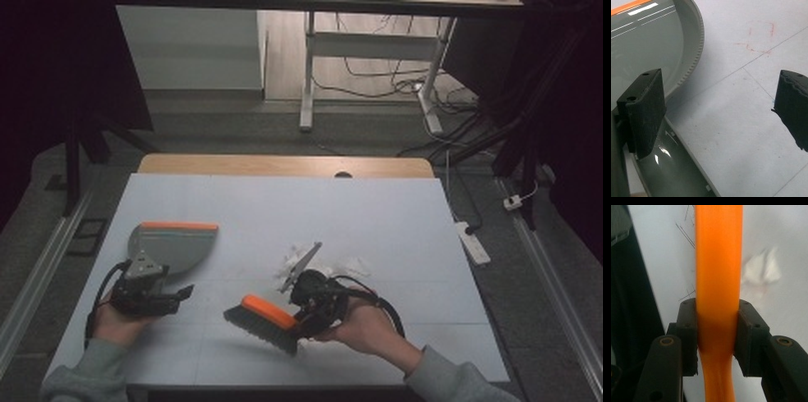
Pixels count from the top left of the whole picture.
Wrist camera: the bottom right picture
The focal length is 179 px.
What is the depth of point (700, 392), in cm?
18.0
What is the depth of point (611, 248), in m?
0.228
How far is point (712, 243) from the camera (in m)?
0.081
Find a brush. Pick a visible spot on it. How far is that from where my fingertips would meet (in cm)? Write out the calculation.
Where the fingertips would meet: pixel (712, 313), depth ≈ 11.2 cm
Brush: pixel (718, 267), depth ≈ 8.3 cm
Forward = object depth − fingertip depth = 8.3 − 11.2 = -2.9 cm
Right of the fingertips ≈ 0.0 cm
Down from the fingertips ≈ -2.3 cm
Total distance = √(forward² + right² + down²) = √((-2.9)² + 0.0² + (-2.3)²) = 3.7 cm
